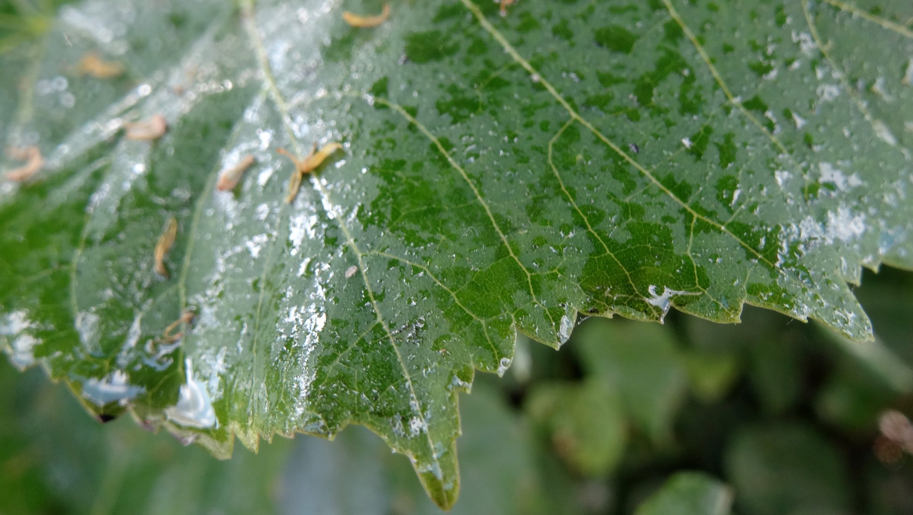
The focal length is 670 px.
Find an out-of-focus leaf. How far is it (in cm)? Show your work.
Location: (636, 370)
Endpoints: (594, 318), (674, 416)
Span in the image = √((674 − 594)² + (416 − 318)²) = 127 px
Physical span ≈ 3.4 cm
Distance from the camera = focal length × physical span / span in the image = 670 × 3.4 / 127 = 17.9 cm
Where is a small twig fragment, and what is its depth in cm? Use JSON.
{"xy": [306, 166], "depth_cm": 7.4}
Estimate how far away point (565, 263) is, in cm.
6.6
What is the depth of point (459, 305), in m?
0.065
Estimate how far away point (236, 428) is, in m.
0.070
